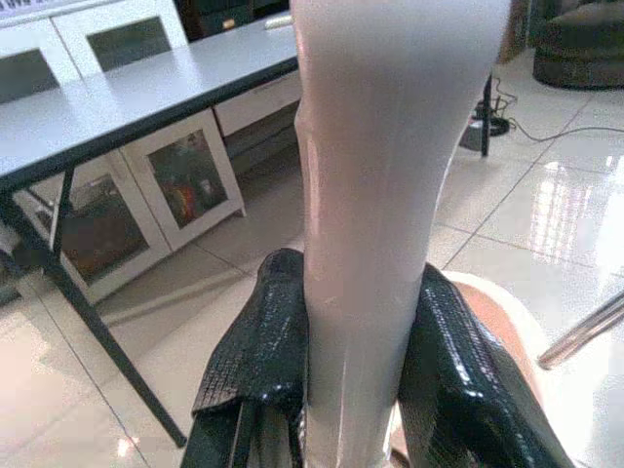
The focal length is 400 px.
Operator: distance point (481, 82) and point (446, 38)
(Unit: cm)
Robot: ~1.3 centimetres.
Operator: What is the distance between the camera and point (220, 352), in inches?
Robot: ~2.7 inches.
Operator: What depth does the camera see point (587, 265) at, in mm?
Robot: ~1017 millimetres.
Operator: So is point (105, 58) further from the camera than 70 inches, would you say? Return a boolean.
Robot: False
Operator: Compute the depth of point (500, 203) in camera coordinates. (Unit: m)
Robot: ~1.296 metres.
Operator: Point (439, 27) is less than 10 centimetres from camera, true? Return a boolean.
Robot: True
